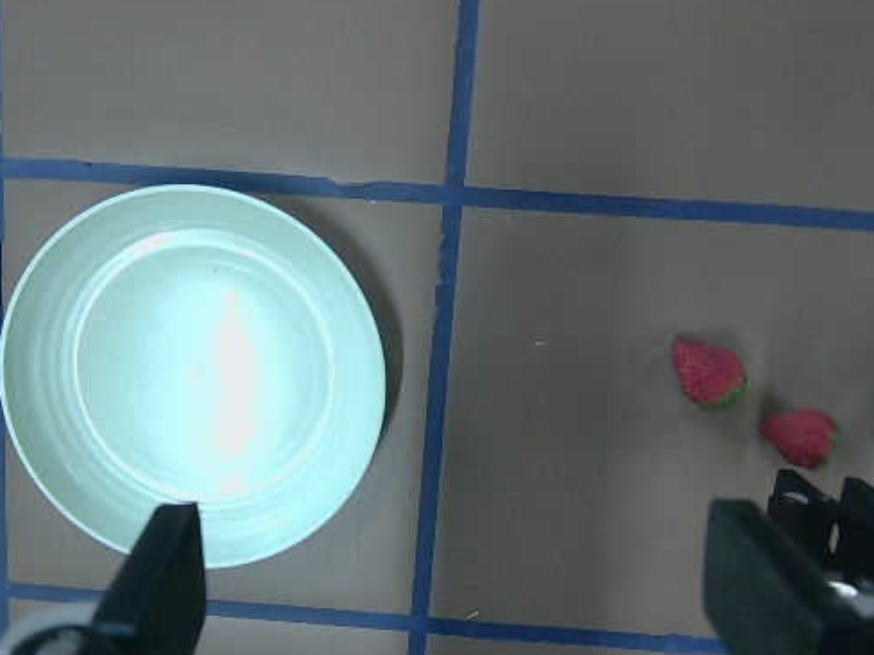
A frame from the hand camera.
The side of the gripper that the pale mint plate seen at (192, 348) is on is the left.
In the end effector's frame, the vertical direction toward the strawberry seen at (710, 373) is down.
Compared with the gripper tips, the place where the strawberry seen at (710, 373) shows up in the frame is higher.
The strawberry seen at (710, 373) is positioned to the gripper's right.
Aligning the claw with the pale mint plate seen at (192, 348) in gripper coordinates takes 12.2 cm left and 3.5 cm down.
